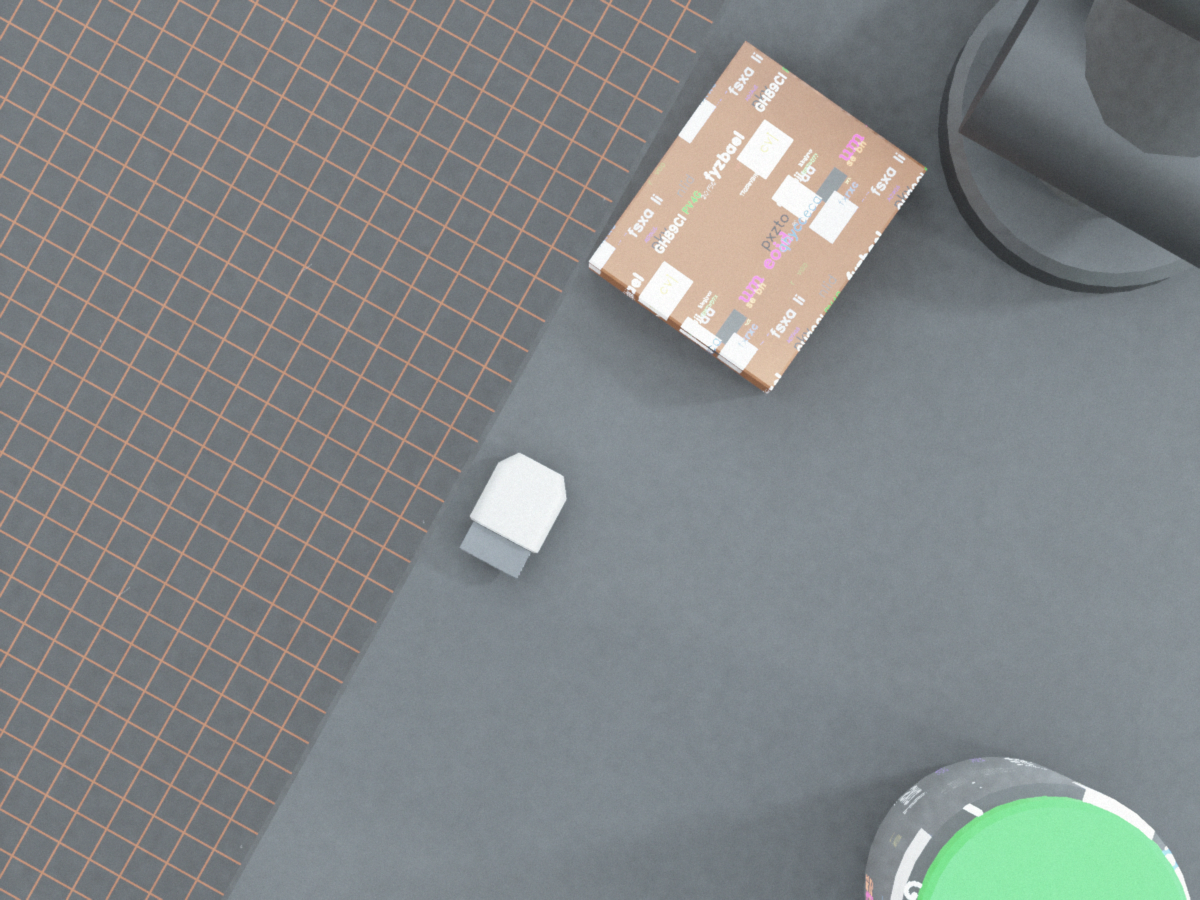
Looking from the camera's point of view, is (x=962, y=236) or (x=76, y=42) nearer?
(x=962, y=236)

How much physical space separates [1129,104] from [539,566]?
26.5 centimetres

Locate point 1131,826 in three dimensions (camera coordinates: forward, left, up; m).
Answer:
(0.883, -0.151, -0.107)

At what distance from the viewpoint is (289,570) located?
179.4cm

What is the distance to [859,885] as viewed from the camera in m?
1.021

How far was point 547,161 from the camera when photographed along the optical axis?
5.912 ft

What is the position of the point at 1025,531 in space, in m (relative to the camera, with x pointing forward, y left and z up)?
(1.025, -0.140, -0.027)

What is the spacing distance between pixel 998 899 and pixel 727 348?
213 millimetres

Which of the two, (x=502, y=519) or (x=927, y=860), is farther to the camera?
(x=502, y=519)

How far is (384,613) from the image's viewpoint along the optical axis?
3.363 feet

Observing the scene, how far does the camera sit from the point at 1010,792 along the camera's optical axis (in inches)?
35.47

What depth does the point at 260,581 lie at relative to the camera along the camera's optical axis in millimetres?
1794

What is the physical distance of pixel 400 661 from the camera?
1.024 m

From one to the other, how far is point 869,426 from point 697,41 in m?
0.812

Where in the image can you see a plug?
(514,513)

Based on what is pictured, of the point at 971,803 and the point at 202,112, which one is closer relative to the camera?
the point at 971,803

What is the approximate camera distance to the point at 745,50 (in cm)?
100.4

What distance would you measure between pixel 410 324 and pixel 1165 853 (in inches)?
37.73
